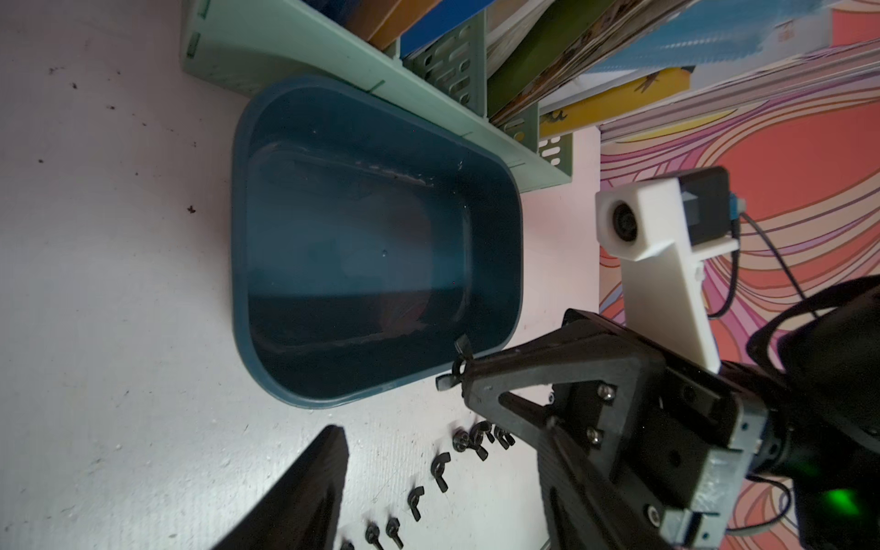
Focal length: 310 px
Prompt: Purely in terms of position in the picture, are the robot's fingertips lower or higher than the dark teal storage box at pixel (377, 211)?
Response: lower

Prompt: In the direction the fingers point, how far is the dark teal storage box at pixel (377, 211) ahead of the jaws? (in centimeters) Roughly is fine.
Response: 19 cm

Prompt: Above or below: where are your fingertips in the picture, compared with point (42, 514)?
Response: above

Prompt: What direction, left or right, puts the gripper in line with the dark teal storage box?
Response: left

